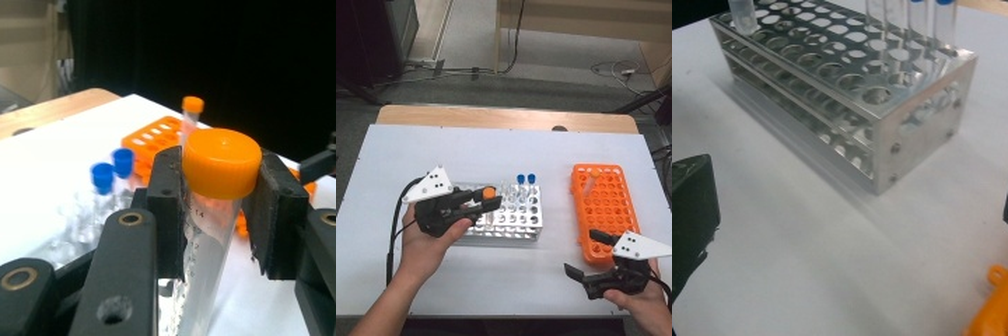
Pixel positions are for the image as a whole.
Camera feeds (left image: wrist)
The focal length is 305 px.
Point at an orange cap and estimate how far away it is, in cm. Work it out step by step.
Pixel: (221, 163)
Endpoints: (182, 157), (259, 170)
Apparent span = sqrt((259 - 182)**2 + (170 - 157)**2) = 78 px
Physical span ~ 2.3 cm
Distance from the camera = focal length * physical span / apparent span = 305 * 2.3 / 78 = 9.0 cm
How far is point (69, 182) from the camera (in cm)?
37.9
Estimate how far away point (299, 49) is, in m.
1.016
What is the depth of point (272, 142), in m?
1.173
